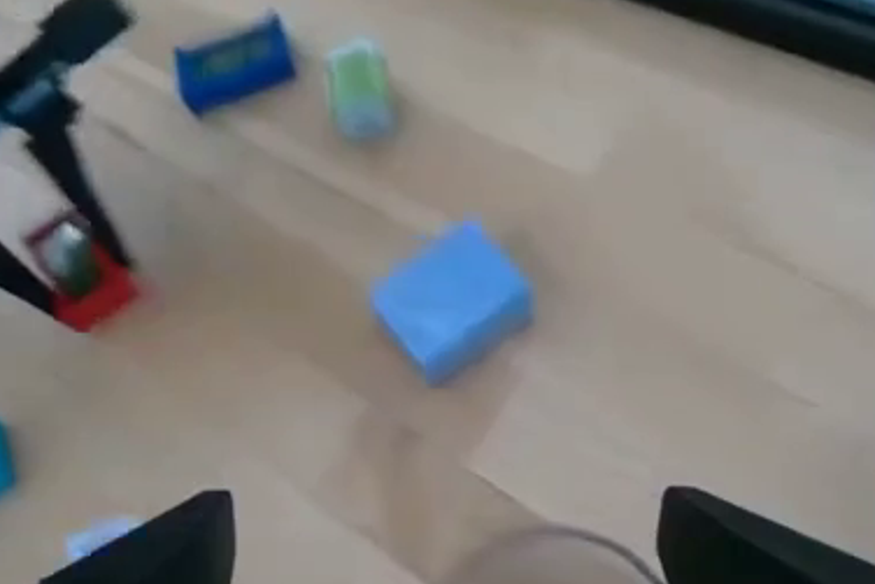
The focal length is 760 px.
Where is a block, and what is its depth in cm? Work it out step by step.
Position in the image: (452, 303)
Edge pixels: (399, 343), (509, 261)
Size in the image = sqrt((509 - 399)**2 + (343 - 261)**2) = 137 px
True size ~ 5.6 cm
Depth = focal length * true size / size in the image = 760 * 5.6 / 137 = 31.1 cm
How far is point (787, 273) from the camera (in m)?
0.305
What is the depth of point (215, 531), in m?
0.096
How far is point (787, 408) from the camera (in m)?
0.287
